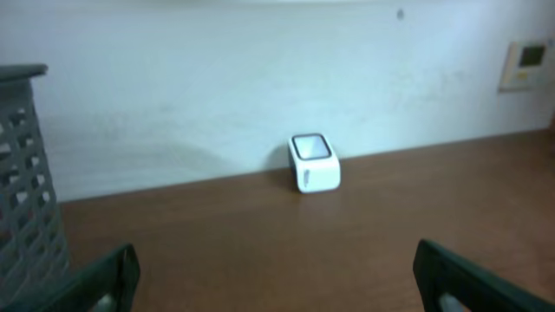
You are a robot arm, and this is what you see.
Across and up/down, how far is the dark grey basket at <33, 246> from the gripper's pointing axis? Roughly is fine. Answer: 25 cm left, 13 cm down
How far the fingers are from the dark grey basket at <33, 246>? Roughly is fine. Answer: approximately 31 cm
